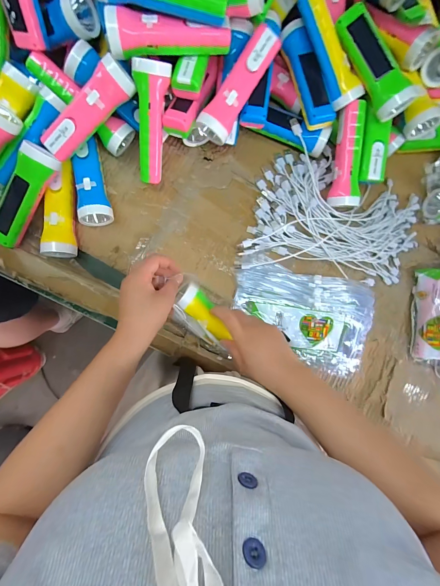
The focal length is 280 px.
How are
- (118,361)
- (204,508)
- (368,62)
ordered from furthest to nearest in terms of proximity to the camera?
1. (368,62)
2. (118,361)
3. (204,508)

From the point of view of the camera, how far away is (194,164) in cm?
50.6

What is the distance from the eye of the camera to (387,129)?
18.06 inches

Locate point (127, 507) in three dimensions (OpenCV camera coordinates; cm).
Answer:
(-5.3, 12.2, 15.9)

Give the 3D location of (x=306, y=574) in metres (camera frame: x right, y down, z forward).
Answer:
(0.043, 0.140, 0.139)

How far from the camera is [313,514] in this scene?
16.4 cm

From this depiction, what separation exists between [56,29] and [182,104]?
0.20m

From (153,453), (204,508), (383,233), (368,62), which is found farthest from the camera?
(383,233)

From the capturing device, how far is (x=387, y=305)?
535mm

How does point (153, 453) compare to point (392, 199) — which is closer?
point (153, 453)

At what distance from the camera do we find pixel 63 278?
465 millimetres

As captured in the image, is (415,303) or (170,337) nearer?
(170,337)

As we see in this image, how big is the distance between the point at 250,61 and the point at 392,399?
0.62 metres

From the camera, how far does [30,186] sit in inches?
16.57

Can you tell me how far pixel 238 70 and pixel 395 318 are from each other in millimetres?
501

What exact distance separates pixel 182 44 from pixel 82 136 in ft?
0.63

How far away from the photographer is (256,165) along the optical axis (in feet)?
1.67

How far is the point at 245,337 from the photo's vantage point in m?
0.38

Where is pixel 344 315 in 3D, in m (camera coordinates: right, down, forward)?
(0.223, 0.040, 0.501)

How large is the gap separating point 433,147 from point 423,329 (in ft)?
1.14

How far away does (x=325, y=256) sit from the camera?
50.5 cm

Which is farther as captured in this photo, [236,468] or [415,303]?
[415,303]

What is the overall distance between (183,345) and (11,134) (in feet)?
1.33
